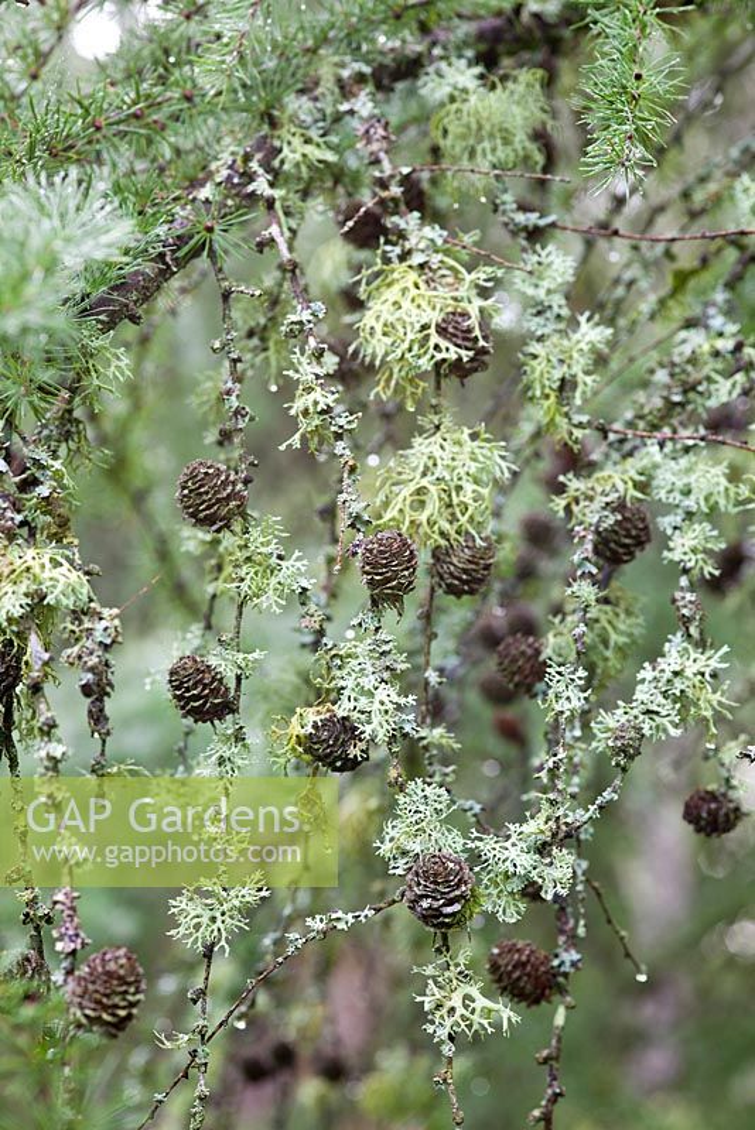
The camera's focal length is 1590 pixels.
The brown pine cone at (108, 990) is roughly 2.4 cm across.
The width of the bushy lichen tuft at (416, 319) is 5.3 cm.
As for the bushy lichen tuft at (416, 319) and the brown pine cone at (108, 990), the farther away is the bushy lichen tuft.
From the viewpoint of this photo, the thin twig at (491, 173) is 65.6 cm away.
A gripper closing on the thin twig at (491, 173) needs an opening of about 0.3 cm.
